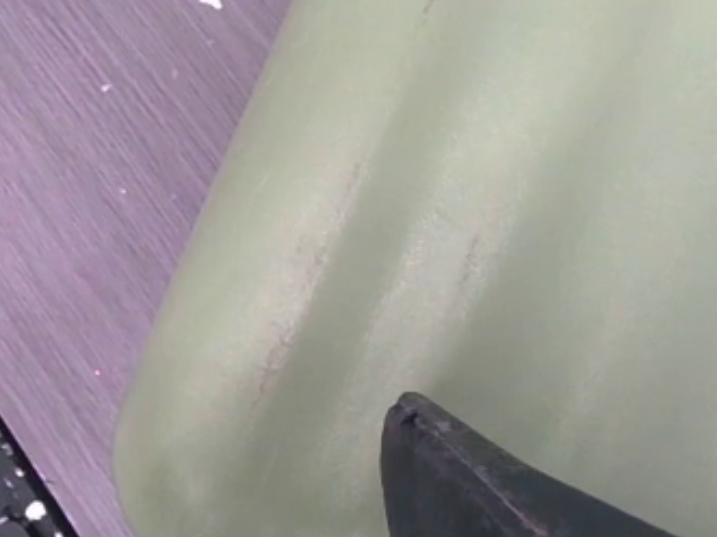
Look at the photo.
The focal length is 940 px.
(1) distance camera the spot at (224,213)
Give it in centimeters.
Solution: 18.2 centimeters
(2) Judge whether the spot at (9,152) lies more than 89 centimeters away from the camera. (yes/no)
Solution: no
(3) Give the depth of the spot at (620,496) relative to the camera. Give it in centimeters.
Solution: 17.3 centimeters
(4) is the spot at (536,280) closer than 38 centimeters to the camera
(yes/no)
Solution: yes
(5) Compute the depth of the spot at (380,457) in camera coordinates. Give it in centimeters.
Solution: 17.2 centimeters
